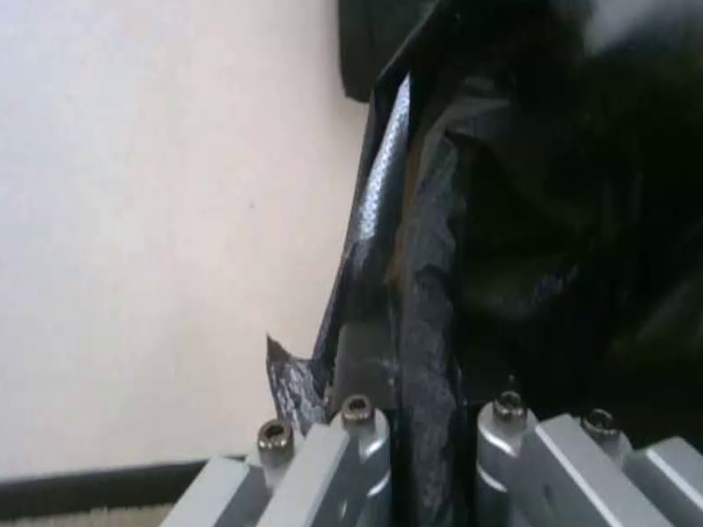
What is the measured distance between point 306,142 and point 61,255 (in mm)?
280

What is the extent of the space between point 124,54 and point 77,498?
47.2 cm

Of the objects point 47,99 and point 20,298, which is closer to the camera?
point 47,99

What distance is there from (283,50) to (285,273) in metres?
0.185

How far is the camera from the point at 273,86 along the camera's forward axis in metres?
0.427

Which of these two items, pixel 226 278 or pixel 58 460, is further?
pixel 58 460

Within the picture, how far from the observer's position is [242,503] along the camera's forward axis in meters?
0.084

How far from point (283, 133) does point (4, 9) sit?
242 mm

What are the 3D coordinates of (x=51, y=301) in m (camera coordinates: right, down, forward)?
(-0.335, 0.032, 0.503)

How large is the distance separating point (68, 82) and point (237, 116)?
0.492 ft

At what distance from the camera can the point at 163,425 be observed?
0.586 meters

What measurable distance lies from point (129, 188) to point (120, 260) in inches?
2.70

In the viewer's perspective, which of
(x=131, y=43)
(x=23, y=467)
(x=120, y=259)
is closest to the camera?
(x=131, y=43)

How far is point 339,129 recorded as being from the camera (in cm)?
44.4

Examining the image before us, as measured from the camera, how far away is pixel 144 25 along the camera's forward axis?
0.399m

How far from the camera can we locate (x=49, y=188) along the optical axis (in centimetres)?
45.2

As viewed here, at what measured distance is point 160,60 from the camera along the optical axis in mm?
412

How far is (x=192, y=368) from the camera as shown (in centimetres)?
55.3

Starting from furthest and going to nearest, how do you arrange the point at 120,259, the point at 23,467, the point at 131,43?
the point at 23,467 > the point at 120,259 > the point at 131,43

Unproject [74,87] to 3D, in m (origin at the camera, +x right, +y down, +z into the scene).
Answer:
(-0.254, -0.121, 0.416)

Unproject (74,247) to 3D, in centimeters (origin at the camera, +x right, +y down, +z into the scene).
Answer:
(-29.5, -1.3, 48.0)

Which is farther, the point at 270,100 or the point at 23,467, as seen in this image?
the point at 23,467

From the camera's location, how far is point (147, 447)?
60.0cm
